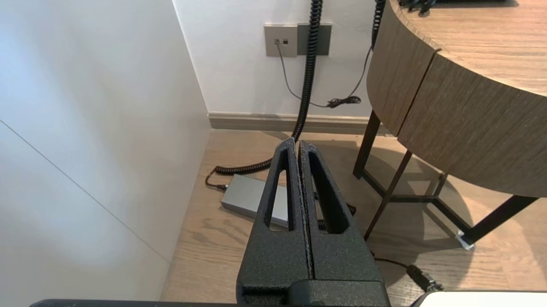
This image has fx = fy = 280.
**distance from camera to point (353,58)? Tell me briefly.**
Point (353,58) has a depth from the camera of 74.0 cm.

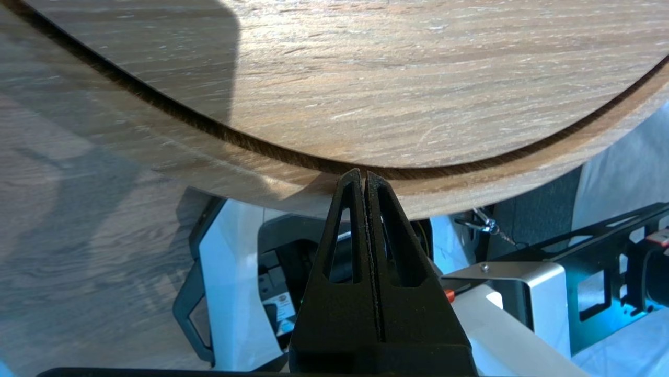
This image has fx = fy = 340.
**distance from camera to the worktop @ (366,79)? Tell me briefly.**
The worktop @ (366,79) has a depth from the camera of 12.2 cm.

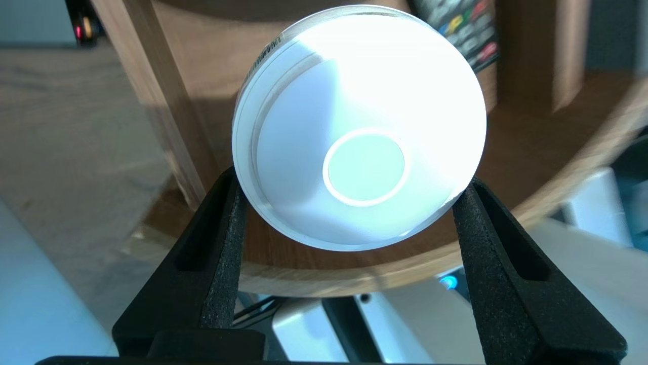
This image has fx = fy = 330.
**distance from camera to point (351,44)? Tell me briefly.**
Point (351,44) has a depth from the camera of 8.3 cm.

